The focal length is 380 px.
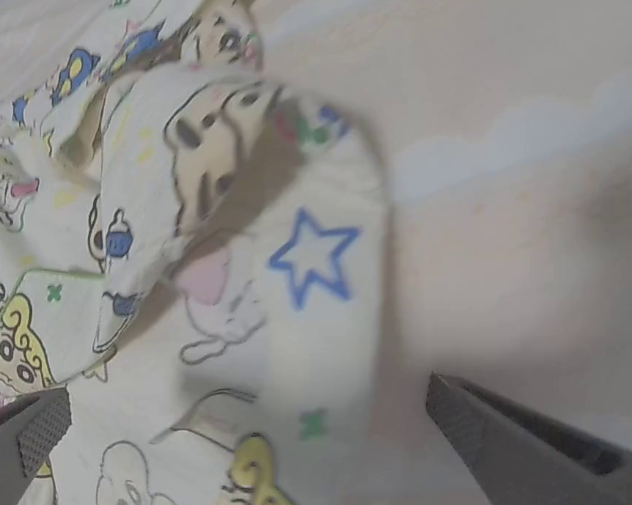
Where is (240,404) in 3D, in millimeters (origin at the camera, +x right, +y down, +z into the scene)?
(-19, 40, 97)

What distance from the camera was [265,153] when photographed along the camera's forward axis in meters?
0.100

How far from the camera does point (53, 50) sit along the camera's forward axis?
0.829 feet

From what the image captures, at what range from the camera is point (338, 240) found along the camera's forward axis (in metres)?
0.092

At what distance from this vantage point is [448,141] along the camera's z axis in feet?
0.306

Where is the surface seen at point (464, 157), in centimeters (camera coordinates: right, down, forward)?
(3.7, -2.2, 9.1)

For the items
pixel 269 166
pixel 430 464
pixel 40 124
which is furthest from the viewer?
pixel 40 124

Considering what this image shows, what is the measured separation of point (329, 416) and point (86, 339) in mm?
88

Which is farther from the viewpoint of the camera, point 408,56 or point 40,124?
point 40,124

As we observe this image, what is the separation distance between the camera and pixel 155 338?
0.110m

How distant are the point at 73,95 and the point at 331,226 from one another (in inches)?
6.21

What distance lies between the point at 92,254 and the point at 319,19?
0.123m

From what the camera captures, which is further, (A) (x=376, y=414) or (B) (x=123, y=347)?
(B) (x=123, y=347)

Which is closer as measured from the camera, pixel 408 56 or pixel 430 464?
pixel 430 464

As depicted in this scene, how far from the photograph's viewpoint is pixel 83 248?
0.131 metres

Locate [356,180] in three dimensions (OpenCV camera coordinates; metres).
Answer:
(0.011, -0.018, 0.096)

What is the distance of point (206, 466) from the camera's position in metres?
0.096

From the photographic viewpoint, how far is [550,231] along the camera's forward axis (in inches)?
3.13

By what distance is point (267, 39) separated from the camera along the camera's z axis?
0.428ft

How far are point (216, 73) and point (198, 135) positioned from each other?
0.068 ft

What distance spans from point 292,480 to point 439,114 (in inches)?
3.87

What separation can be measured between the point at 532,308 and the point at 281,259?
59 millimetres

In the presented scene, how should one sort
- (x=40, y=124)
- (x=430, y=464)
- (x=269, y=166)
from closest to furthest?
1. (x=430, y=464)
2. (x=269, y=166)
3. (x=40, y=124)
